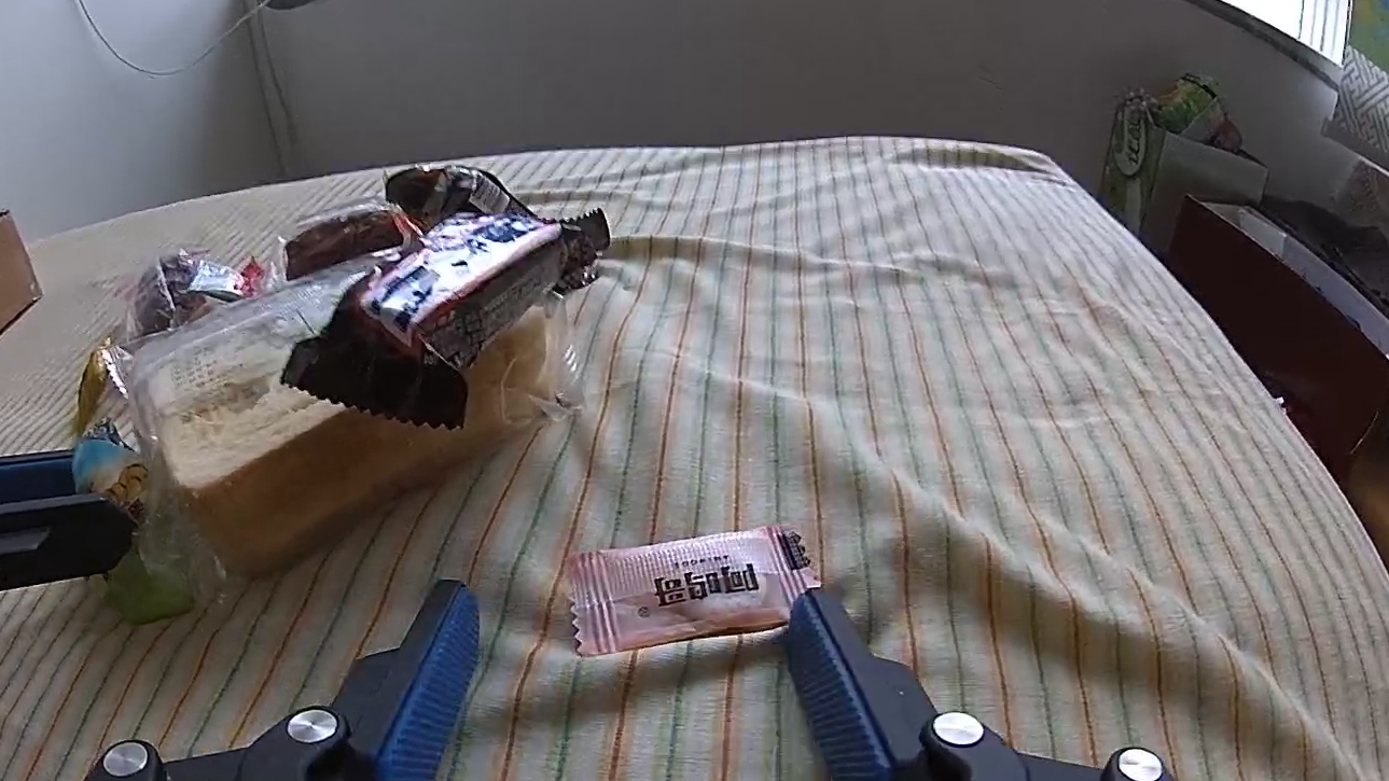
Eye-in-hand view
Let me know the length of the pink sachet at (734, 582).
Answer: Approximately 0.049 metres.
